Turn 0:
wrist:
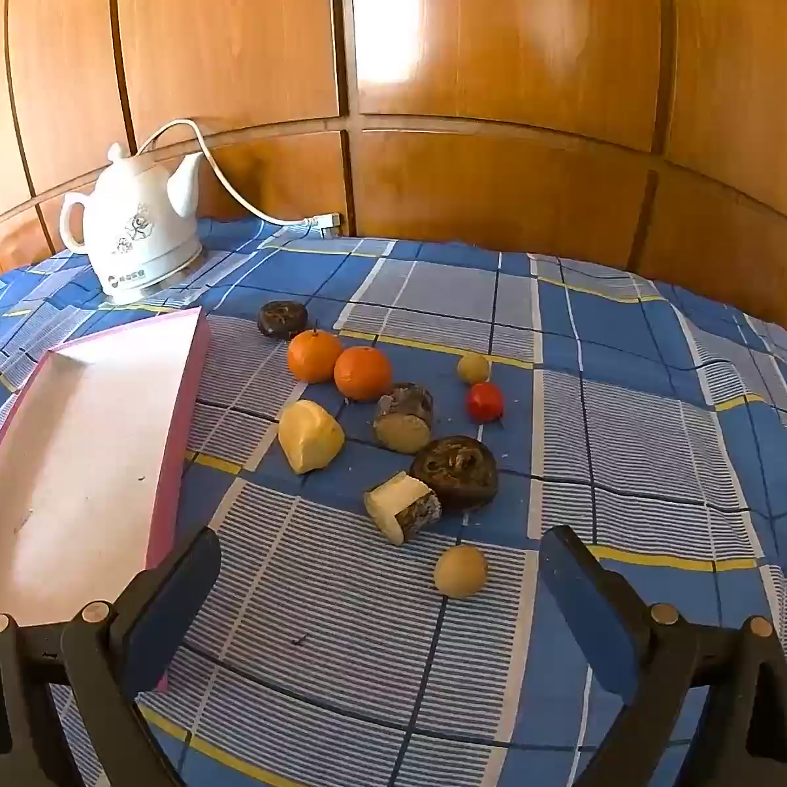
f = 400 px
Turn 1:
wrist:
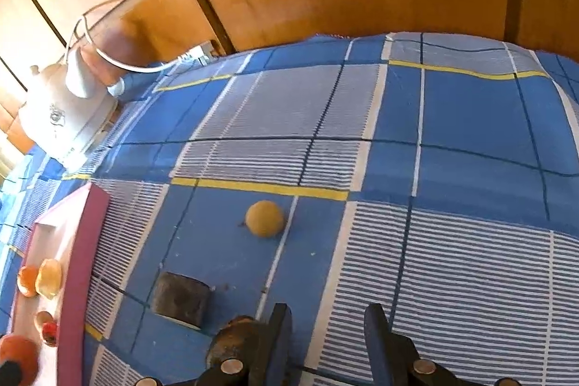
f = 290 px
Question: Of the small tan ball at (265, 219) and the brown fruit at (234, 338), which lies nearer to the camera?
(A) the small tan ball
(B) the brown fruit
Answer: B

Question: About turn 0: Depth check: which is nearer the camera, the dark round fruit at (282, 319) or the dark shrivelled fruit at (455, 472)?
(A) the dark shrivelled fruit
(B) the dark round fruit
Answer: A

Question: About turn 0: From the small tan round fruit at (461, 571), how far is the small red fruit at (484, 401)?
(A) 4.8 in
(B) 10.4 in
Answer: A

